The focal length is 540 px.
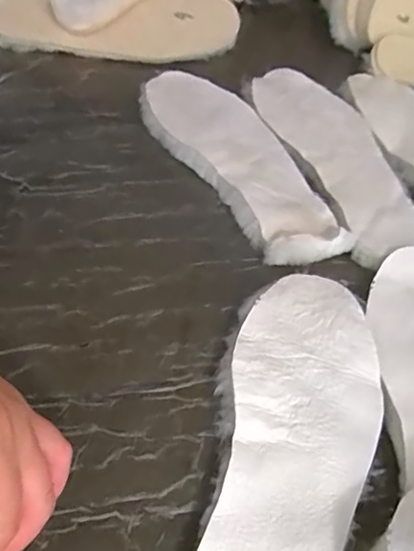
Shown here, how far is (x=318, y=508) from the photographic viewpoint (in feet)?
0.941

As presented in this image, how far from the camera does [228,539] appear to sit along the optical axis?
274mm

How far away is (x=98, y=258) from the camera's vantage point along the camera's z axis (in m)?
0.419

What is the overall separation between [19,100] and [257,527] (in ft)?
1.544

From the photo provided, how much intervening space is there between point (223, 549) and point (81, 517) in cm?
8.0

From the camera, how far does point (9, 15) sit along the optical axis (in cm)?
61.5

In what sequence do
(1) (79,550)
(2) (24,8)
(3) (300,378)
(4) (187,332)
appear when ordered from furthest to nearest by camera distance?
(2) (24,8) > (4) (187,332) > (3) (300,378) > (1) (79,550)

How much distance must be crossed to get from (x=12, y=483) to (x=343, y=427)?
0.191m

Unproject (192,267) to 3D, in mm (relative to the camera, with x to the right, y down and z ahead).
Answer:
(-12, -5, 423)

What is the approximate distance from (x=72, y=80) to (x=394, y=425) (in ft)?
1.568

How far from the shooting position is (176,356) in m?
0.366

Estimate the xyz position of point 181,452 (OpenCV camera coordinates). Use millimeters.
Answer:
(-16, 107, 322)

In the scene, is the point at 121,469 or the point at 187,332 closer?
the point at 121,469

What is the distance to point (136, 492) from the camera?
11.91 inches

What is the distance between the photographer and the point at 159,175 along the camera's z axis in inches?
19.76

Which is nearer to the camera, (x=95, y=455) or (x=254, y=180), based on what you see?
(x=95, y=455)

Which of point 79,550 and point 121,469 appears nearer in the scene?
point 79,550

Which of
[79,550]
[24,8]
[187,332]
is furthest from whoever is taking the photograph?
[24,8]

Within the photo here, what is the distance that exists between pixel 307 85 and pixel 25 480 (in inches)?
19.16

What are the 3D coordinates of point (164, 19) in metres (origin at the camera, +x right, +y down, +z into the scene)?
(-0.050, -0.300, 0.640)

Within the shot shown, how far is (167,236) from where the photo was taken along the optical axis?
443 millimetres

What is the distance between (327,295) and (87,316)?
0.171m

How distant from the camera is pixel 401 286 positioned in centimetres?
40.6
